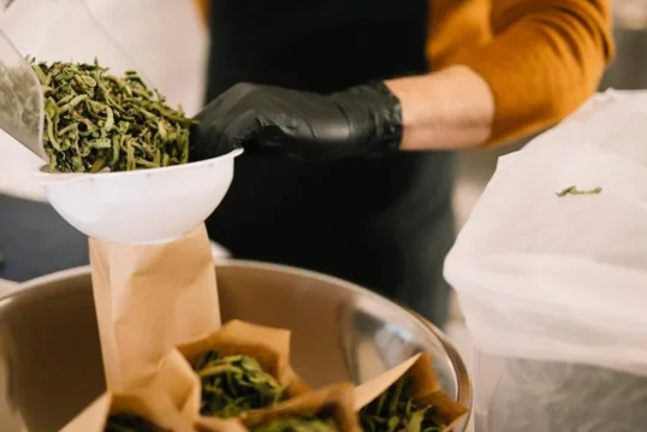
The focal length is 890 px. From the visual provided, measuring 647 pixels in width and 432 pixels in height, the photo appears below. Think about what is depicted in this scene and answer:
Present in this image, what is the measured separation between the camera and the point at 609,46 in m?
1.04

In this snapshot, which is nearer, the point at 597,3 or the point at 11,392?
the point at 11,392

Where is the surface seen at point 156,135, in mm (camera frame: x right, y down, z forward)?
(-136, -66, 722)

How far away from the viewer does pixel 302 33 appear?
1.10 meters

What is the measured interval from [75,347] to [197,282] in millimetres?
154

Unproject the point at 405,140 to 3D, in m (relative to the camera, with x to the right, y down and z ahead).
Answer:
(0.08, -0.08, 0.89)

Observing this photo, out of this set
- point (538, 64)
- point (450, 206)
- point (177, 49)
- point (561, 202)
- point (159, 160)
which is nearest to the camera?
point (561, 202)

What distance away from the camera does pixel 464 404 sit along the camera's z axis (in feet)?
1.98

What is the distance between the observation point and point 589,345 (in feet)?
1.63

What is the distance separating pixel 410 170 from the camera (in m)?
1.12

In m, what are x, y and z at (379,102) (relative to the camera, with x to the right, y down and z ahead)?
(0.05, -0.11, 0.85)

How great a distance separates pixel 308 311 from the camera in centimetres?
78

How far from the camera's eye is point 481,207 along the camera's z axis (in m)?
0.59

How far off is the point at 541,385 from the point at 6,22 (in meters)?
0.50

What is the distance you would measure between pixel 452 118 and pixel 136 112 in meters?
0.34

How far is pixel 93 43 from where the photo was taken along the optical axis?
30.4 inches

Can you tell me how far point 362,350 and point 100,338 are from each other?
0.22 metres

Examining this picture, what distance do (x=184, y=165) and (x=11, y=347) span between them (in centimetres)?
23

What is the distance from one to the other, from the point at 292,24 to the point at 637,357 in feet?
2.41

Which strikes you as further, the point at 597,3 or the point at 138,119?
the point at 597,3

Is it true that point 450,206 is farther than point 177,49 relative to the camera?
No

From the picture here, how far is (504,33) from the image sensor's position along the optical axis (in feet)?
3.27

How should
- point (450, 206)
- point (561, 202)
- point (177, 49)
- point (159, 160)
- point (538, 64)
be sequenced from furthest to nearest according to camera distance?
point (177, 49) → point (450, 206) → point (538, 64) → point (159, 160) → point (561, 202)
